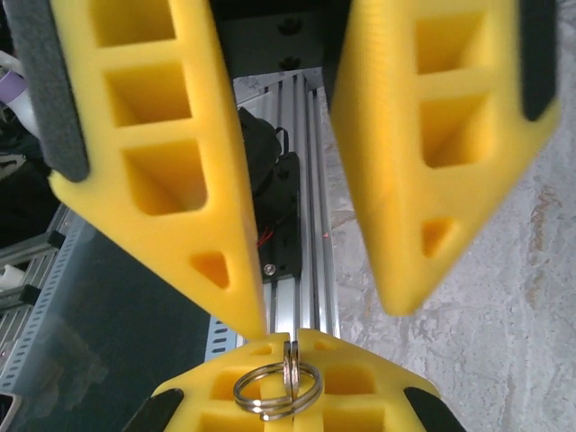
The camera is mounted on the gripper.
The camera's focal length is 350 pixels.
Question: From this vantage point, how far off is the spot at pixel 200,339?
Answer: roughly 41.1cm

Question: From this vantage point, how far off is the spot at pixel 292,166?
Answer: roughly 49.6cm

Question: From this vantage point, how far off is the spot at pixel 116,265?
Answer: roughly 56.6cm

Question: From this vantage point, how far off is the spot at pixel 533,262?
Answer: roughly 30.3cm

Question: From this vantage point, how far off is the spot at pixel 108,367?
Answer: roughly 45.0cm

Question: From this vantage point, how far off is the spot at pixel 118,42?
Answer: roughly 5.2cm

